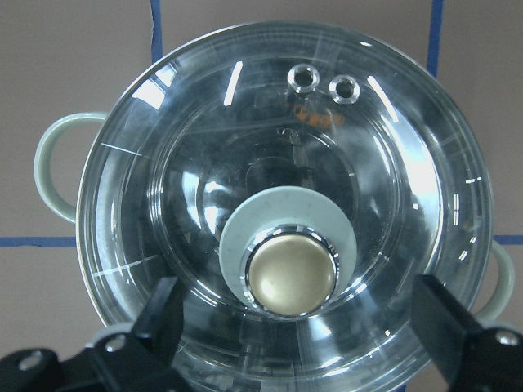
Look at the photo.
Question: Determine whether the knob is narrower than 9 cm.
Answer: yep

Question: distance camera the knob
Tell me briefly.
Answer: The knob is at a depth of 16.0 cm.

